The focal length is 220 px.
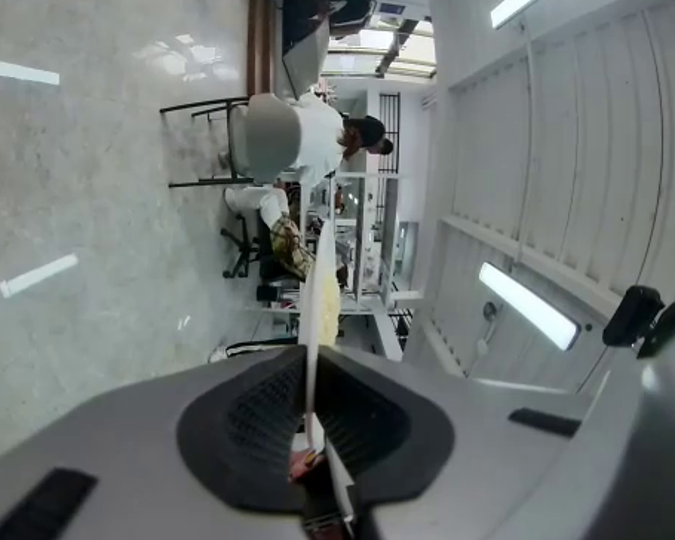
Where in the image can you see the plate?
(316, 292)

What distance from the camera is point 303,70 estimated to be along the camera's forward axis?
7.712 ft

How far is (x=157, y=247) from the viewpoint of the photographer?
2.785 feet

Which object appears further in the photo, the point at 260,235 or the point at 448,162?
the point at 448,162

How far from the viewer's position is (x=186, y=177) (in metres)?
0.997

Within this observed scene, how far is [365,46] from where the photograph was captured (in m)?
3.066

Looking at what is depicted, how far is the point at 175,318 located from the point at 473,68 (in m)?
3.439

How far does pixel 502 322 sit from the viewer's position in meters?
1.870

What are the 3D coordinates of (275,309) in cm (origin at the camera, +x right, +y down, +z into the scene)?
(-79.7, 52.4, 283.4)

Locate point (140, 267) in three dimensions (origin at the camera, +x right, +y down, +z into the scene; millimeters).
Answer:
(-836, 18, 746)

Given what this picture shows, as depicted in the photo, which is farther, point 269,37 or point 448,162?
point 448,162

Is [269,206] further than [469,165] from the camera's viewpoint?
No

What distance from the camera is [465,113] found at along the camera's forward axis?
2179 mm

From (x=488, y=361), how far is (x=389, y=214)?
6.191 feet

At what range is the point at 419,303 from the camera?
10.671ft

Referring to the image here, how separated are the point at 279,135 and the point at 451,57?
2933 mm

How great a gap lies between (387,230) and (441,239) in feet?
2.674

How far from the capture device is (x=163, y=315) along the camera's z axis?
92.2 centimetres
